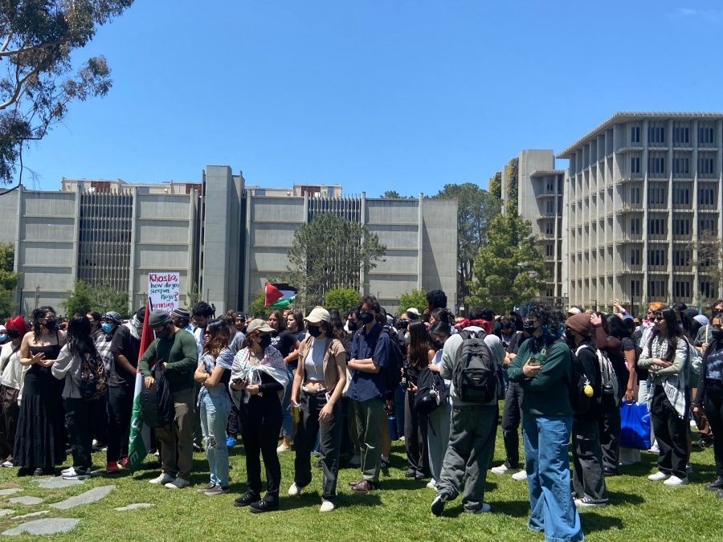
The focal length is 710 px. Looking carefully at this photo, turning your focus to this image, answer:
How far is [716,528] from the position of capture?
6.39 metres

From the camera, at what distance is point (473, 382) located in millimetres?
6320

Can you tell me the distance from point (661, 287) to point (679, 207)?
887 cm

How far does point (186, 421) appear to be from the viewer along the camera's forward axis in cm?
800

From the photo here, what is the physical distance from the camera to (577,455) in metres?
7.16

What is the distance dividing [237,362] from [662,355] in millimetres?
4654

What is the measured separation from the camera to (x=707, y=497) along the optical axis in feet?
24.5

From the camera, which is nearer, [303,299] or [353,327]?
[353,327]

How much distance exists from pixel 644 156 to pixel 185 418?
256ft

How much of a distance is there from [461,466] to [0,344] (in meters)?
8.14

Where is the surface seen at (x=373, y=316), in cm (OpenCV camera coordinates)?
(12, 49, 767)

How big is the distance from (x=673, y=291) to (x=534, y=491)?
79.7 m

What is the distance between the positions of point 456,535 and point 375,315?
2828mm

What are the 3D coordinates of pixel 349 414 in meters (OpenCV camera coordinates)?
(-0.13, 1.56, 7.74)

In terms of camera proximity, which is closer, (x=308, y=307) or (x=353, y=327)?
(x=353, y=327)

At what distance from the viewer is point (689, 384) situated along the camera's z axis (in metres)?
8.11

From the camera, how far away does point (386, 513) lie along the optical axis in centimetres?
671

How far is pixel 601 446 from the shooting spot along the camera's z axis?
8.02 metres

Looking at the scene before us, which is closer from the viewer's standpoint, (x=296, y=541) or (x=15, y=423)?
(x=296, y=541)

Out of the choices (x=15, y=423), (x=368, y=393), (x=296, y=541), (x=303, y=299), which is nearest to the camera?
(x=296, y=541)

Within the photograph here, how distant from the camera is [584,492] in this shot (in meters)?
7.17

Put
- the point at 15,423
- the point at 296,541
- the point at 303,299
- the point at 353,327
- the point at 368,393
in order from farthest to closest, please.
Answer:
the point at 303,299
the point at 353,327
the point at 15,423
the point at 368,393
the point at 296,541

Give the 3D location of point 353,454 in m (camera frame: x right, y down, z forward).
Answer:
(-0.10, 2.33, 9.03)
